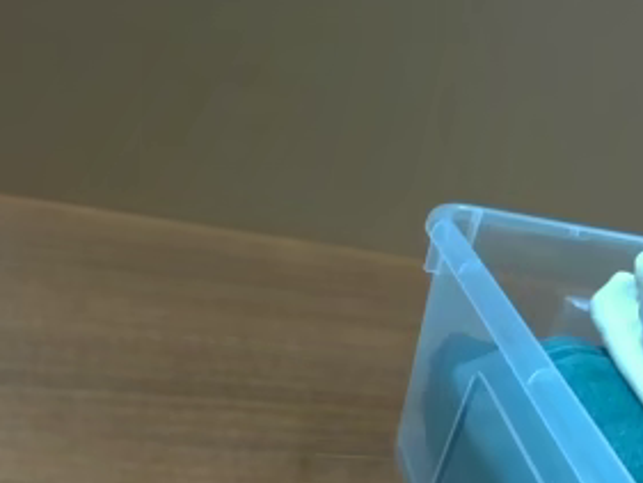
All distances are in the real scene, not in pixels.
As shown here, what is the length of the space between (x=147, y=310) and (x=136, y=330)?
0.090ft

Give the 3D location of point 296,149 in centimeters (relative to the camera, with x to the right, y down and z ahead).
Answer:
(-2.0, -7.1, 59.9)

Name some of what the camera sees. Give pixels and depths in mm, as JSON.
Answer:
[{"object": "container", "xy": [502, 436], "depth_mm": 284}]

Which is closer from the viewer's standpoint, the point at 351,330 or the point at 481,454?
the point at 481,454

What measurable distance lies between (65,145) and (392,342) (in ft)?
0.949

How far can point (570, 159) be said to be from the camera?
2.076 ft

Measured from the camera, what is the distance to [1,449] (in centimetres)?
33.6

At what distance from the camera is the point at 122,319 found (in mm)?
460

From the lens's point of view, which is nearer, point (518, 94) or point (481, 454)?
point (481, 454)

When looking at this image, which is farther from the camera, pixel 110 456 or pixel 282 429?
pixel 282 429

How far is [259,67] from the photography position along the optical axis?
567mm

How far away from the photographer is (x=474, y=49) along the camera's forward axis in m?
0.580

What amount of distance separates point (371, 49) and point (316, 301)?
7.60 inches

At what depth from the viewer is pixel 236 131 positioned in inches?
23.07

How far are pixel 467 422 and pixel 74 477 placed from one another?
18.0 centimetres

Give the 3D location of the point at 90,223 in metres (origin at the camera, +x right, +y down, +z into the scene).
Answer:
(-0.178, -0.013, 0.574)

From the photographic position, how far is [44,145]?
22.49 inches

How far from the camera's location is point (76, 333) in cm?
43.5
